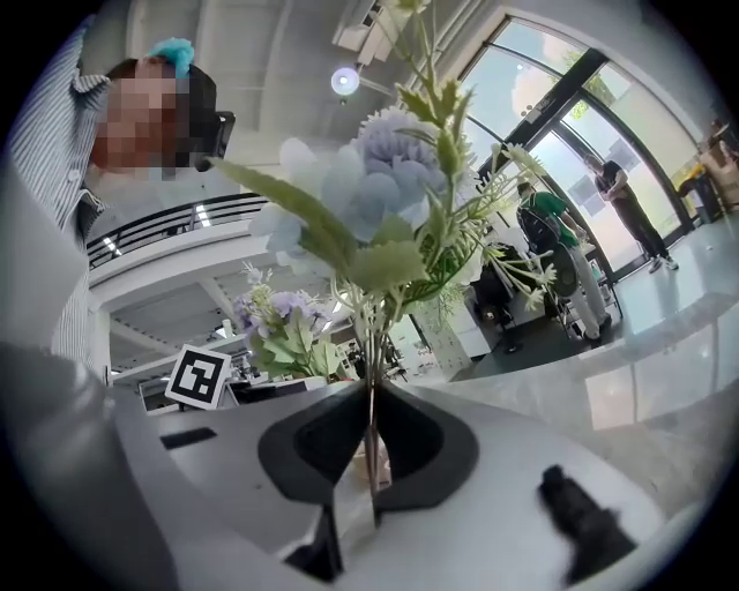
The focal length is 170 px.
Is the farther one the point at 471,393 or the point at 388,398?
the point at 471,393

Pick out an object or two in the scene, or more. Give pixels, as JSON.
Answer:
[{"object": "hall", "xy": [629, 208]}]

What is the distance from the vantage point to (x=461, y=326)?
9.579 feet

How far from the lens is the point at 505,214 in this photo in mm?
2310

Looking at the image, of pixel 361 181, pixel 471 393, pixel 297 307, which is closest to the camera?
pixel 361 181

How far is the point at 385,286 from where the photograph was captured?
0.303 feet

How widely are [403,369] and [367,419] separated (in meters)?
5.214

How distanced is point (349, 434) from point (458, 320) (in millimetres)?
3274

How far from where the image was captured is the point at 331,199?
0.087 metres

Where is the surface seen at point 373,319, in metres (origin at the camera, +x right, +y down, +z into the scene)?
(0.000, 0.014, 0.102)

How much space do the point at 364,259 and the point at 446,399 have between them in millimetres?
79

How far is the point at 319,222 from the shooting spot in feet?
0.273

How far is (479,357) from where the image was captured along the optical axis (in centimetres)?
274.4

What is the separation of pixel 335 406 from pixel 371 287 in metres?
0.060

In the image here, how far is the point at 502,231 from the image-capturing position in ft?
7.497

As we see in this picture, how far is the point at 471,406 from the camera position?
6.2 cm

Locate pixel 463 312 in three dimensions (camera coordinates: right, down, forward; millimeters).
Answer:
(1561, 285, 2809)

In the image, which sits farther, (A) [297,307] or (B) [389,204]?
(A) [297,307]
